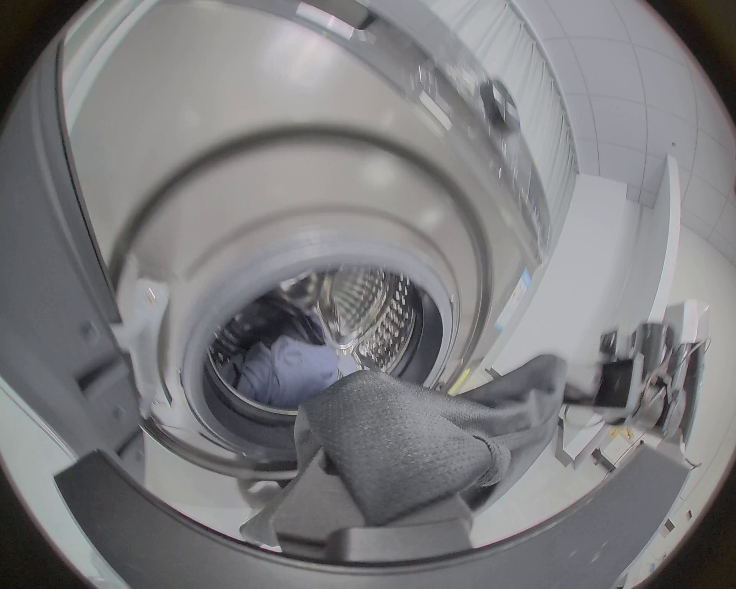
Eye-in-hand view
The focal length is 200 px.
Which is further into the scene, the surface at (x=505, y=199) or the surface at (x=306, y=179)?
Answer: the surface at (x=505, y=199)
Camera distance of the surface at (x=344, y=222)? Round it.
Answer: 5in
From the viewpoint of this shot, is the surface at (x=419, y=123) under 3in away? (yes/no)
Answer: no
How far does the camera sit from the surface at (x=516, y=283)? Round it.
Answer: 11in
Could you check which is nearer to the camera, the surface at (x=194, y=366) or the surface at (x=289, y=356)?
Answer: the surface at (x=194, y=366)
